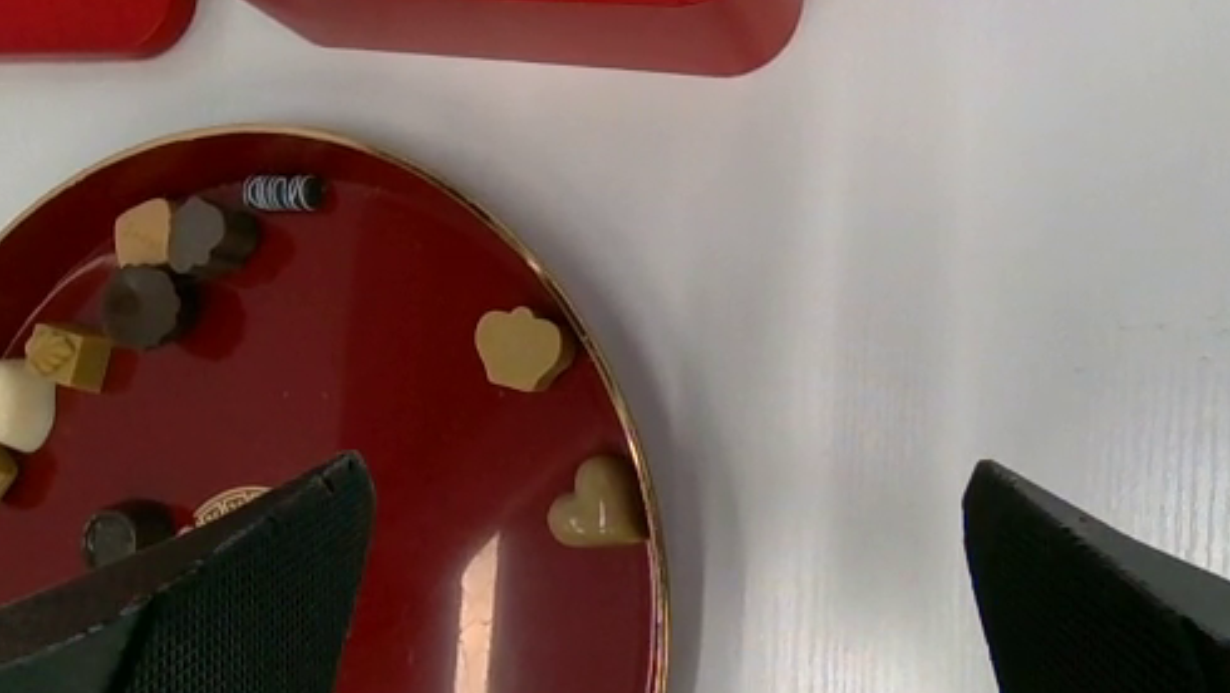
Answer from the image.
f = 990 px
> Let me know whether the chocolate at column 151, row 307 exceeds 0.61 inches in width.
yes
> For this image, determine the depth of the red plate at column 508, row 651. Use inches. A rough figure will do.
12 inches
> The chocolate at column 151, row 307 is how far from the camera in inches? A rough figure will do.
13 inches
